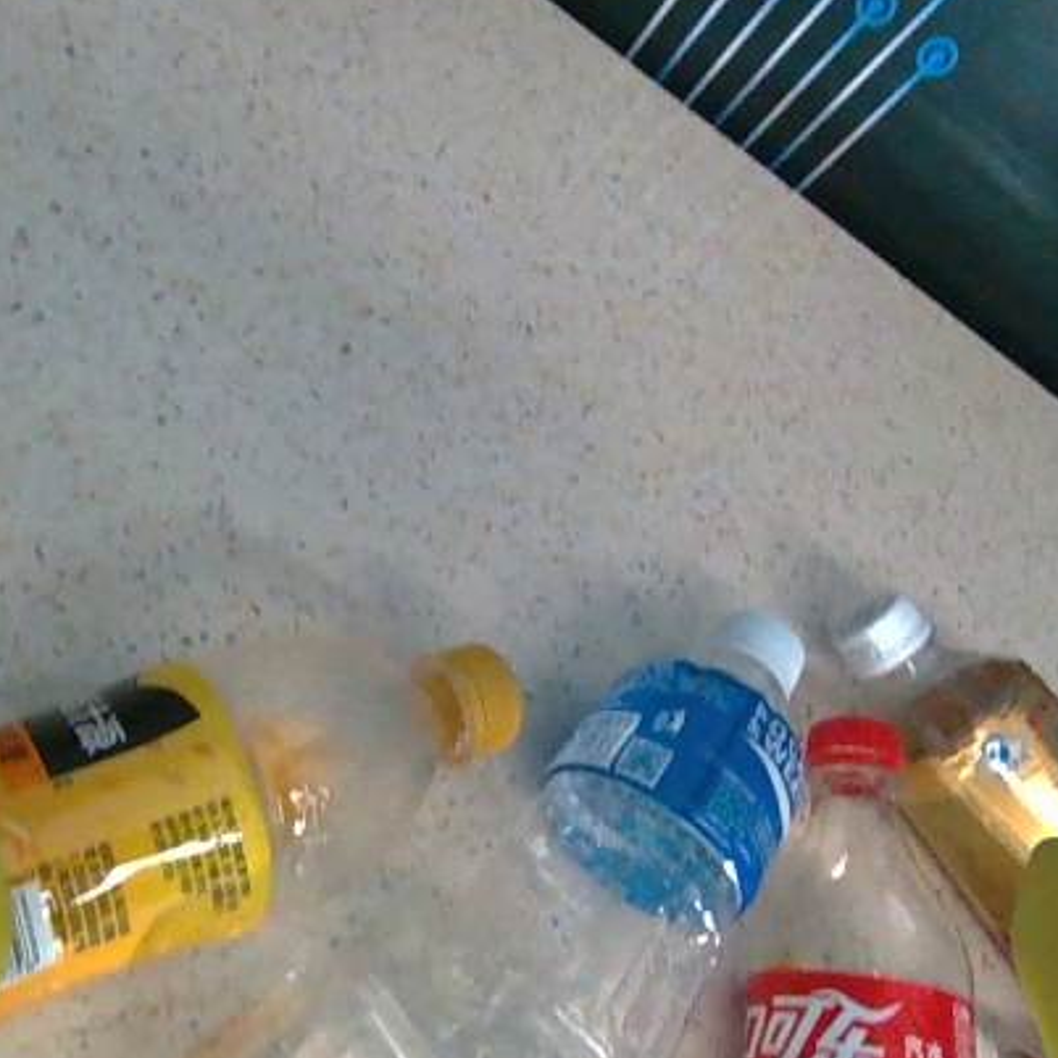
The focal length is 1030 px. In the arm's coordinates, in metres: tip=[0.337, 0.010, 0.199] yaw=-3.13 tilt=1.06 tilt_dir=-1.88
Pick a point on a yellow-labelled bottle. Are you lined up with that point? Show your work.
Yellow-labelled bottle: at (222, 788)
Spot straight below the gripper: (122, 994)
Gap right in the image ≈ 0.001 m
Gap up in the image ≈ 0.035 m
Image right, in the arm's axes = (cos(yaw), sin(yaw)) = (cos(-3.13), sin(-3.13)) = (-1.000, -0.012)
Image up, in the arm's axes = (-sin(yaw), cos(yaw)) = (0.012, -1.000)
Move = gap right × image right + gap up × image up = 0.001 × (-1.000, -0.012) + 0.035 × (0.012, -1.000) = (-0.001, -0.035) m
Goal = tip + move = (0.337, 0.010) + (-0.001, -0.035) = (0.336, -0.025) m
Distance to move = √((-0.001)² + (-0.035)²) = 0.035 m
Lined up (within 0.02 m)? 0.035 ≥ 0.02, so no
